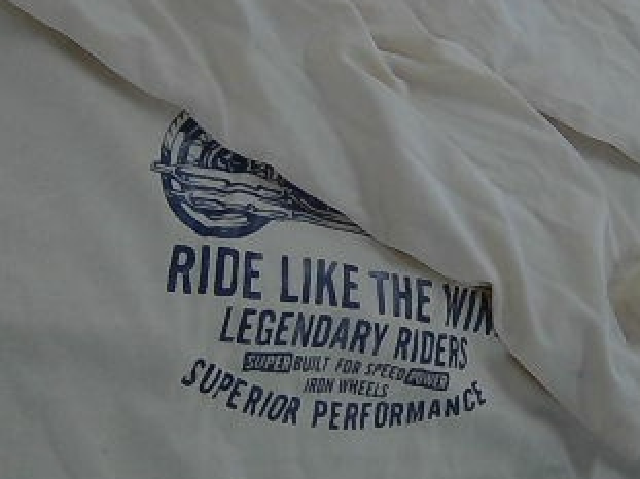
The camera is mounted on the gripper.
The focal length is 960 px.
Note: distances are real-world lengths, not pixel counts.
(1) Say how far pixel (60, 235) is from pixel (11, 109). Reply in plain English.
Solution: Around 4.3 cm.
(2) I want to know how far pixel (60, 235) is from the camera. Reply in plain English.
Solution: Looks like 31.5 cm.
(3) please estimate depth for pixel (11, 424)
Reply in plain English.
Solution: Maybe 30.8 cm.
